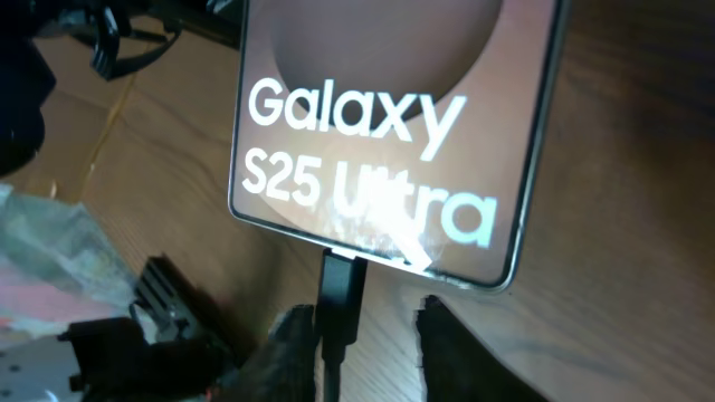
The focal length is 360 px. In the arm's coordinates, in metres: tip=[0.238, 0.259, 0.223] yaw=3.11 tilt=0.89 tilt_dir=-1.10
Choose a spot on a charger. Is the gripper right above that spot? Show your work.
Charger: pixel (339, 293)
Spot straight below the gripper: (353, 332)
Error right in the image ≈ 0.001 m
Error up in the image ≈ 0.009 m
Image right, in the arm's axes = (cos(yaw), sin(yaw)) = (cos(3.11), sin(3.11)) = (-1.000, 0.032)
Image up, in the arm's axes = (-sin(yaw), cos(yaw)) = (-0.032, -1.000)
Move = error right × image right + error up × image up = 0.001 × (-1.000, 0.032) + 0.009 × (-0.032, -1.000) = (-0.001, -0.009) m
Goal = tip + move = (0.238, 0.259) + (-0.001, -0.009) = (0.237, 0.250) m
Distance to move = √((-0.001)² + (-0.009)²) = 0.009 m
Lined up (within 0.02 m)? 0.009 < 0.02, so yes
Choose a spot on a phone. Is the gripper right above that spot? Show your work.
Phone: pixel (384, 133)
Spot straight below the gripper: (353, 332)
Error right in the image ≈ 0.022 m
Error up in the image ≈ 0.042 m
Image right, in the arm's axes = (cos(yaw), sin(yaw)) = (cos(3.11), sin(3.11)) = (-1.000, 0.032)
Image up, in the arm's axes = (-sin(yaw), cos(yaw)) = (-0.032, -1.000)
Move = error right × image right + error up × image up = 0.022 × (-1.000, 0.032) + 0.042 × (-0.032, -1.000) = (-0.023, -0.041) m
Goal = tip + move = (0.238, 0.259) + (-0.023, -0.041) = (0.215, 0.218) m
Distance to move = √((-0.023)² + (-0.041)²) = 0.047 m
Lined up (within 0.02 m)? 0.047 ≥ 0.02, so no
